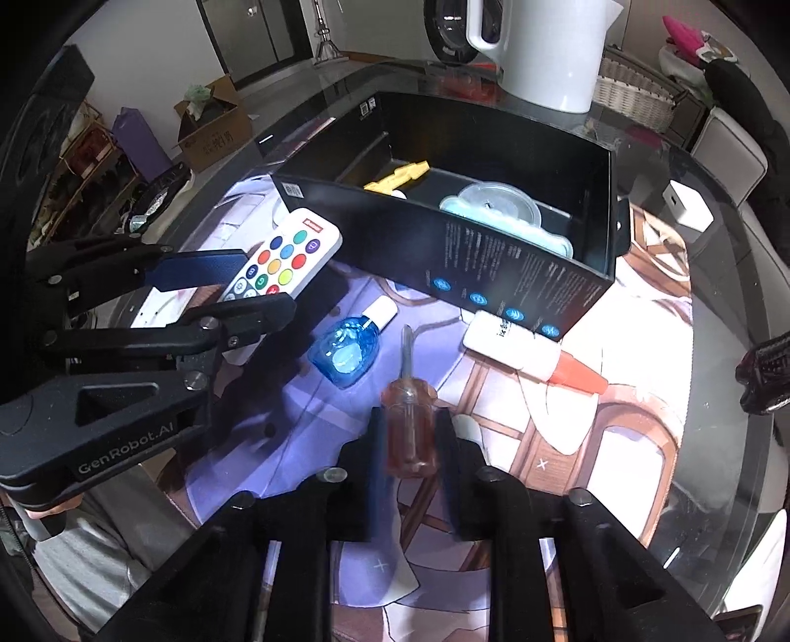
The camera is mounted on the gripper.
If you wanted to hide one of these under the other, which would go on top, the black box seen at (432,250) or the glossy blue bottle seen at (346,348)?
the black box
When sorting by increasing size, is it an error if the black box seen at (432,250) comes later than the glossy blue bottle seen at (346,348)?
no
